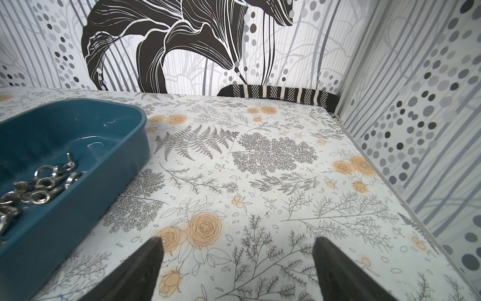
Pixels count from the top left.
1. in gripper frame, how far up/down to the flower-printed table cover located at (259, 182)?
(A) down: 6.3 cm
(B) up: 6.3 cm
A
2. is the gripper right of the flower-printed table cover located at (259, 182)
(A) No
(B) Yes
A
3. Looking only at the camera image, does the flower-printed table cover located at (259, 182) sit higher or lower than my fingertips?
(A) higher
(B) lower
A
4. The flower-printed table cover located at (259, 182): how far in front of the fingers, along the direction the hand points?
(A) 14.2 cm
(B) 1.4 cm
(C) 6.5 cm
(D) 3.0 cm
A
